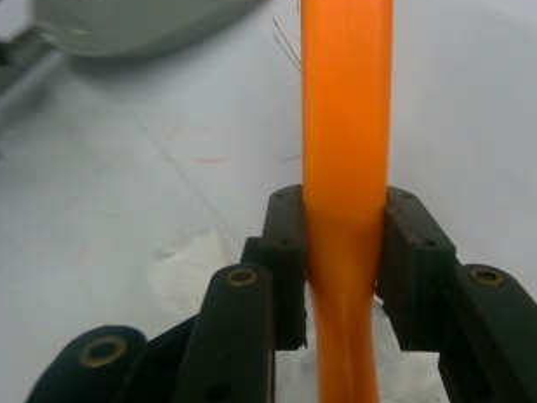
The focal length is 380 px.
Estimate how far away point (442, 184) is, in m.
0.195
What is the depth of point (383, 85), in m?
0.087
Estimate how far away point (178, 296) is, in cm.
21.2
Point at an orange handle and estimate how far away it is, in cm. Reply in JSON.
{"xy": [346, 13], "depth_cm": 8.3}
